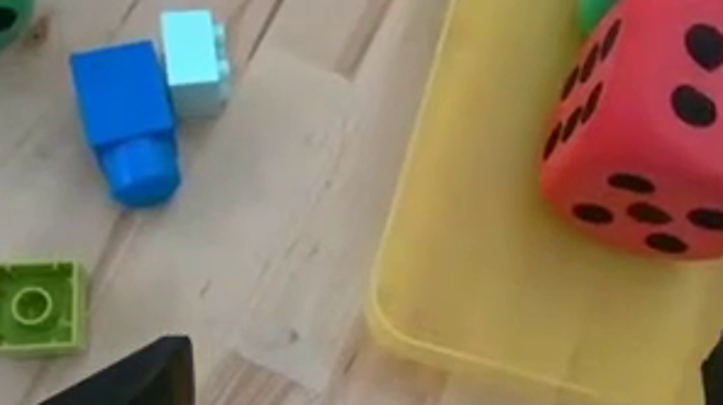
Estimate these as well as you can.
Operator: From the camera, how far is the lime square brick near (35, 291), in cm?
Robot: Roughly 28.4 cm
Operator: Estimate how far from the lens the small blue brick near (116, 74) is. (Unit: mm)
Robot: Roughly 299 mm
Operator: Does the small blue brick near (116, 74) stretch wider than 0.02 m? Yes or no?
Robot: Yes
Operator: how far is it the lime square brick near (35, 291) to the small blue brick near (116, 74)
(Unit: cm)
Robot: Roughly 8.6 cm
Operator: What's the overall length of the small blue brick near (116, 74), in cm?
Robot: Roughly 6.1 cm
